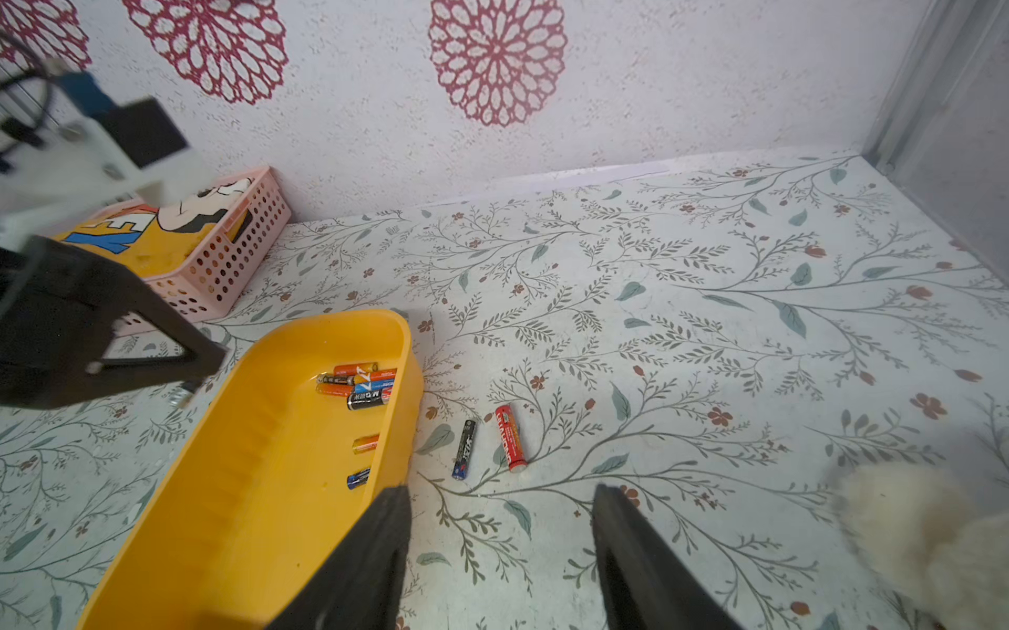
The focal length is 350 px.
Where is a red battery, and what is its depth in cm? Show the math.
Position in the image: (510, 436)
Edges: (502, 406), (518, 467)
Span in the image = √((518 - 502)² + (467 - 406)²) = 63 px
Physical span ≈ 4.6 cm
Depth = focal length · physical span / span in the image = 350 · 4.6 / 63 = 25.6 cm
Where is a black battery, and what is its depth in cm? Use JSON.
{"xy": [464, 450], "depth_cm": 27.5}
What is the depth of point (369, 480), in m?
0.214
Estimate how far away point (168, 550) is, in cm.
23.9
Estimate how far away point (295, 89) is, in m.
0.496
